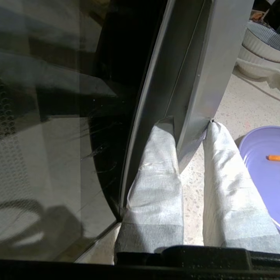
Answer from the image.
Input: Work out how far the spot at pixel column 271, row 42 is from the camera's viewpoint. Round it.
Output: It's 47 cm away.
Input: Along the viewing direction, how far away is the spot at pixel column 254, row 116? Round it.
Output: Looks like 41 cm.
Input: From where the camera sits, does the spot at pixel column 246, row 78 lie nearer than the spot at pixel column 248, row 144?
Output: no
